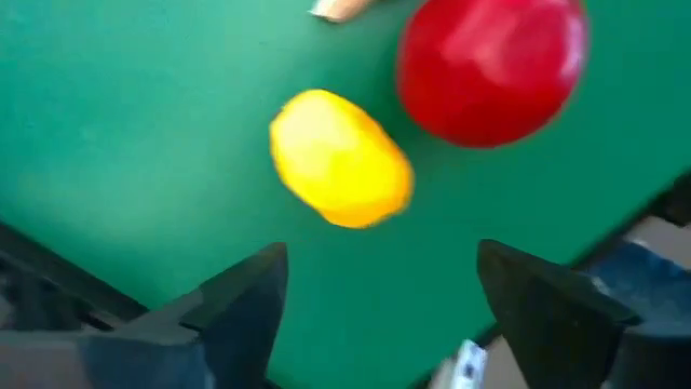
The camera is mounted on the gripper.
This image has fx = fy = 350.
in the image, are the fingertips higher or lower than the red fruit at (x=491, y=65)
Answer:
lower
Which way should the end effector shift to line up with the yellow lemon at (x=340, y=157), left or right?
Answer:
left
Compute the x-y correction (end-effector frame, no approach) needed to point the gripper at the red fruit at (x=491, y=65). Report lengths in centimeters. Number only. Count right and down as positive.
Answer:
(3.8, -5.8)
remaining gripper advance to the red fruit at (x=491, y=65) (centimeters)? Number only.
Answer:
3.0
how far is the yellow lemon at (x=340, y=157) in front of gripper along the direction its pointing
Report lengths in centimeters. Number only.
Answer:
4.6
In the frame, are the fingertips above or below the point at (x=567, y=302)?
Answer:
above
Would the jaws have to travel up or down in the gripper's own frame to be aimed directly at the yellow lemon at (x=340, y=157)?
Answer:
up
